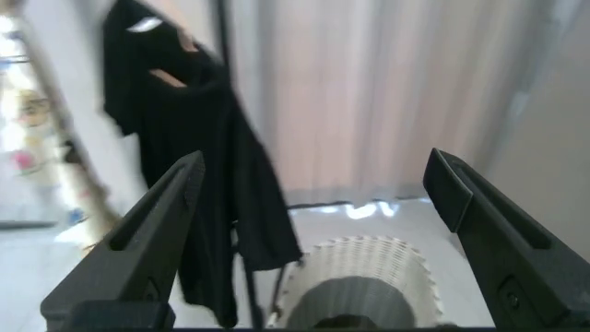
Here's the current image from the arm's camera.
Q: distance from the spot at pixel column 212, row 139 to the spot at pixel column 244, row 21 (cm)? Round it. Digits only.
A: 82
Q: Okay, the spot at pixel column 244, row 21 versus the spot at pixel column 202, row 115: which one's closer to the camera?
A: spot at pixel column 202, row 115
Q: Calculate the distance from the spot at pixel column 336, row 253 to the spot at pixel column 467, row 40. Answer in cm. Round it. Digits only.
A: 105
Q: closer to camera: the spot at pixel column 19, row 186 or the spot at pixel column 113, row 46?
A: spot at pixel column 113, row 46
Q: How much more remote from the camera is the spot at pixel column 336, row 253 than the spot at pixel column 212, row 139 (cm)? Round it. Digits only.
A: 40
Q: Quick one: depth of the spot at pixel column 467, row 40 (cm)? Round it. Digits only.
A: 121
